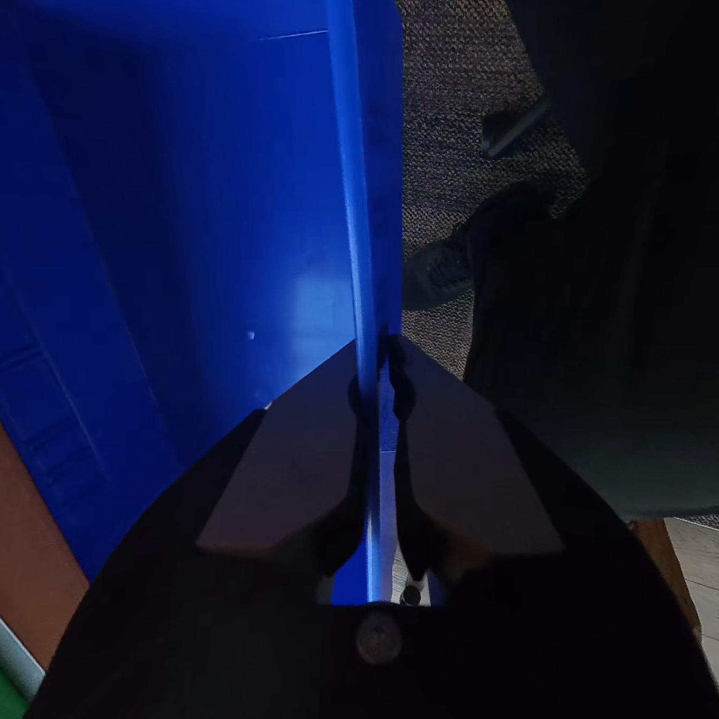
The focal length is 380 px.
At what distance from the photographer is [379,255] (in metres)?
0.10

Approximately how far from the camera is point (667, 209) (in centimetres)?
17.0

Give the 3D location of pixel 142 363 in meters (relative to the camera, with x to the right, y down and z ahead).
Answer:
(-0.135, 0.004, 0.246)

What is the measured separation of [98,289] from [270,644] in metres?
0.24

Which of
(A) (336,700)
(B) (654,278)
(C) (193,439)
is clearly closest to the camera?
(A) (336,700)

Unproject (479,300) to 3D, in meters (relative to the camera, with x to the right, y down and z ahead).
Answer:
(0.132, -0.062, 0.404)

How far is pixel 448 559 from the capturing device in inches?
2.59

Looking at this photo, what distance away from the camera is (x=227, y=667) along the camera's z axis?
0.153 ft

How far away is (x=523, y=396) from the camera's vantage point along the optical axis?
241 millimetres

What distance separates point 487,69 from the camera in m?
0.56

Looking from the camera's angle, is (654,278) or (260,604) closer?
(260,604)

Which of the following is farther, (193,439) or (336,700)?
(193,439)

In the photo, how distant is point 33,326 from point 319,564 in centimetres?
21.2

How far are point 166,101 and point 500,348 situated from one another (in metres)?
0.23

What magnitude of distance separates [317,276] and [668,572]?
0.72m

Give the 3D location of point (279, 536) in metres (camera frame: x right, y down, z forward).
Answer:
(-0.013, 0.031, 0.065)

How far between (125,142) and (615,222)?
24.7cm

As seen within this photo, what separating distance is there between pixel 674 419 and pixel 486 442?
0.16 meters

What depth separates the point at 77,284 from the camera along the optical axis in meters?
0.22

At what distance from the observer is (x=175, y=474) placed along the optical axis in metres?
0.27

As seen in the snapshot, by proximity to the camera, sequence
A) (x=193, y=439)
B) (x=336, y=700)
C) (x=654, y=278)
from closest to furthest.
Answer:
(x=336, y=700) → (x=654, y=278) → (x=193, y=439)

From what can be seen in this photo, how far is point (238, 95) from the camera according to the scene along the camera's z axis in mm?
165

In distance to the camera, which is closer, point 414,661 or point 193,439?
point 414,661
